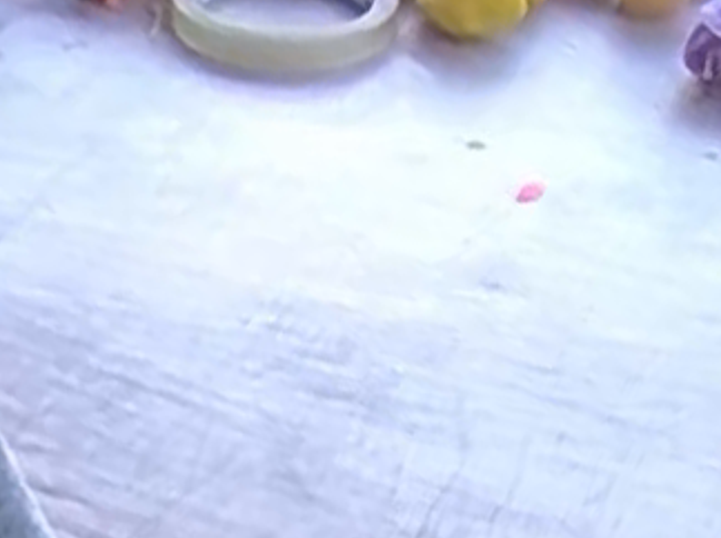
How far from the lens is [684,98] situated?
0.57 meters

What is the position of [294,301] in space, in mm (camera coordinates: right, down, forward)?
(-20, 10, 442)

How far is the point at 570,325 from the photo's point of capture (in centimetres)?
43.7

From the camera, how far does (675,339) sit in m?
0.44

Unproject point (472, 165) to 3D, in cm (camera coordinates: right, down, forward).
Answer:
(3.9, -3.6, 51.5)

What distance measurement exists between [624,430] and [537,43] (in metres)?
0.24

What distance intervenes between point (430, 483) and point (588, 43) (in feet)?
0.93

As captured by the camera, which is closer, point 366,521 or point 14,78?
point 366,521

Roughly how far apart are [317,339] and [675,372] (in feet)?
0.34

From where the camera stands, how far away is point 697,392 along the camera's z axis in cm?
41.7

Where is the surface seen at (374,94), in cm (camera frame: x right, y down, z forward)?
(0.5, -6.6, 55.4)

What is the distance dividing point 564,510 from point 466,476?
0.03m

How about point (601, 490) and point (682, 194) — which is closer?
point (601, 490)

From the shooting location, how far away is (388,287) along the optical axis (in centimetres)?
44.9

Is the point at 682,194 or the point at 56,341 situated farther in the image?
the point at 682,194

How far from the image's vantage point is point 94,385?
405 mm

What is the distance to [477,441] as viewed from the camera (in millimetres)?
396

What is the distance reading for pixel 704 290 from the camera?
46.1cm

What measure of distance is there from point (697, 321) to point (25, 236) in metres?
0.21

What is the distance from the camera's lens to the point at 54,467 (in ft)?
1.24

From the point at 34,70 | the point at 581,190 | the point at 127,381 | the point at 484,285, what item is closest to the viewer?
the point at 127,381

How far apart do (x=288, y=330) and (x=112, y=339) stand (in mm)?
50

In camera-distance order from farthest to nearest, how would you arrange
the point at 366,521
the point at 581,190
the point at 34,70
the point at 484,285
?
the point at 34,70, the point at 581,190, the point at 484,285, the point at 366,521
